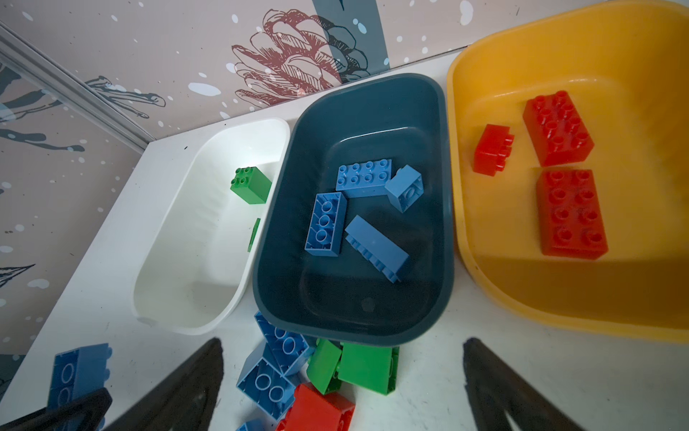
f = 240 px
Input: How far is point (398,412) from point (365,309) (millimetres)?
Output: 75
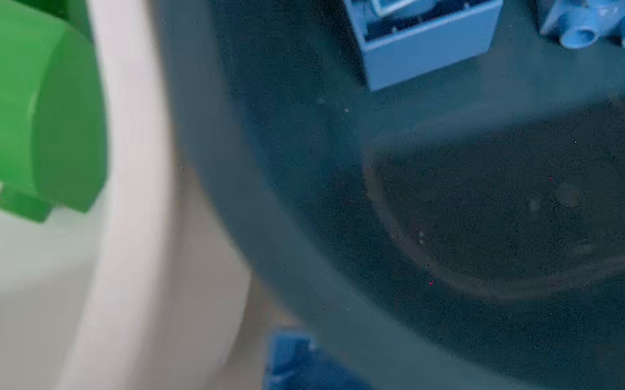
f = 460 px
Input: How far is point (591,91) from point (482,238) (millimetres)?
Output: 46
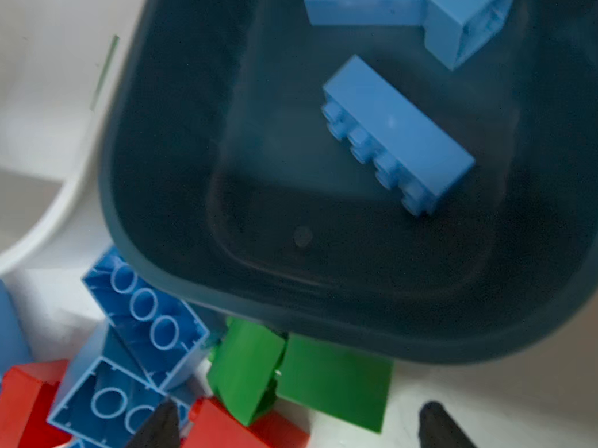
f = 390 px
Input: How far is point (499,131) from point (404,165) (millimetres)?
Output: 55
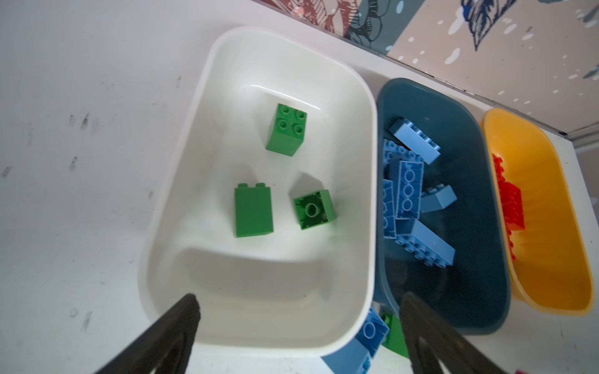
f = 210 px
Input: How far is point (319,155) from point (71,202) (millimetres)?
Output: 230
